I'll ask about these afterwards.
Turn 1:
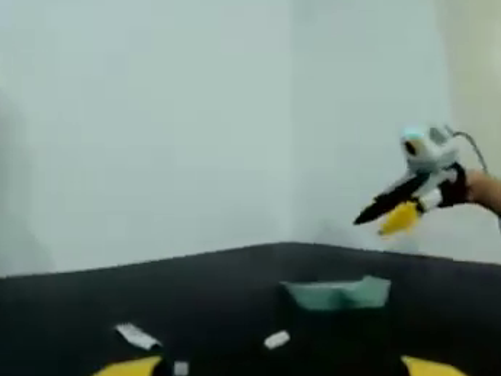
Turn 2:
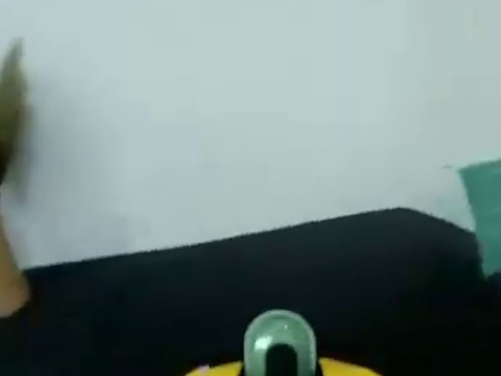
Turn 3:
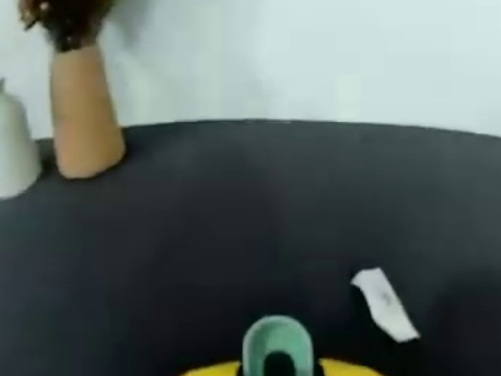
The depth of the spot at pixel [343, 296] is one hundred seventy-seven millimetres.
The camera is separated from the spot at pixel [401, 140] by three hundred ninety-one millimetres.
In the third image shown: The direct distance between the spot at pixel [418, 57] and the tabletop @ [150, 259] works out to four hundred forty-nine millimetres.
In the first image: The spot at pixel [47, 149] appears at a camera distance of four hundred fifty-nine millimetres.
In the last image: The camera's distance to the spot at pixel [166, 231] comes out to two hundred thirty-three millimetres.
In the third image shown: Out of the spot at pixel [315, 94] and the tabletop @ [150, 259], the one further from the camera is the spot at pixel [315, 94].
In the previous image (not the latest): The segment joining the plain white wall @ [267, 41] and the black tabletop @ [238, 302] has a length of four hundred thirty-eight millimetres.
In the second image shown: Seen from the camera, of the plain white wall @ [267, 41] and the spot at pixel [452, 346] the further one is the plain white wall @ [267, 41].
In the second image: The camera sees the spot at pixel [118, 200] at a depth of four hundred eighty-one millimetres.
